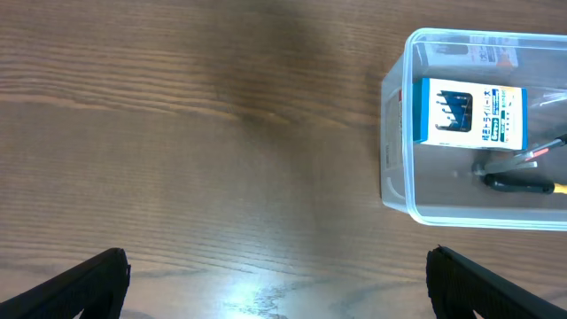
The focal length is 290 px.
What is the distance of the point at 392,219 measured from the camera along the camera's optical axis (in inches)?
13.72

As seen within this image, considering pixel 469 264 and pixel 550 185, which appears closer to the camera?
pixel 469 264

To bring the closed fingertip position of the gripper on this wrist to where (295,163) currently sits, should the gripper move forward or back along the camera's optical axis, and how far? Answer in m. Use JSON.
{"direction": "forward", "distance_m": 0.255}

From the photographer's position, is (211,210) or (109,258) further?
(211,210)

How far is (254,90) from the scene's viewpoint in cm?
35.8

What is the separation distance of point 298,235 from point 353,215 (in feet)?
0.23

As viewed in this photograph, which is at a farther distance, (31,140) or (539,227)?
(31,140)

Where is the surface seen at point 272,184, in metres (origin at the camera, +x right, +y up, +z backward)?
(-0.016, -0.029, -0.346)

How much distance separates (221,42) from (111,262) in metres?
0.34

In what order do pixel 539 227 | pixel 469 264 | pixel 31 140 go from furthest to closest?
pixel 31 140
pixel 539 227
pixel 469 264

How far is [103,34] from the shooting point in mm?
357

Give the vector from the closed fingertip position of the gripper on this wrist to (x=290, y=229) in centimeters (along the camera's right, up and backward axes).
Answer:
(0.7, -4.8, -24.6)

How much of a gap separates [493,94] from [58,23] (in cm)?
54.1

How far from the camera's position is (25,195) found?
0.33 m

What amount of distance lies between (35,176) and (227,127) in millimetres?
230

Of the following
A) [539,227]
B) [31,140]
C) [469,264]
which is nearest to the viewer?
[469,264]

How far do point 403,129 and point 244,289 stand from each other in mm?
245

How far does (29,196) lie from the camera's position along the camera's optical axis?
33.0 centimetres

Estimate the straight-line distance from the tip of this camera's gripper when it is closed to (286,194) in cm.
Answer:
25.0

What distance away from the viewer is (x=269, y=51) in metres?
0.36

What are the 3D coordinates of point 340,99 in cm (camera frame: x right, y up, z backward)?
(6.9, 7.6, -36.2)

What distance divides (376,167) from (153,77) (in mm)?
296

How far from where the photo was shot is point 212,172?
0.34 m

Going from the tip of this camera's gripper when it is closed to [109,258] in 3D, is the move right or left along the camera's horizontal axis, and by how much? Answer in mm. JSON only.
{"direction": "left", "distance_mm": 50}

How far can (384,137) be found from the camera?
0.34m

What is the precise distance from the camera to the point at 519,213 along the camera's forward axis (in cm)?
35.4

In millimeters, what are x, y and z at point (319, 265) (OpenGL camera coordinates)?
(40, -124, -338)
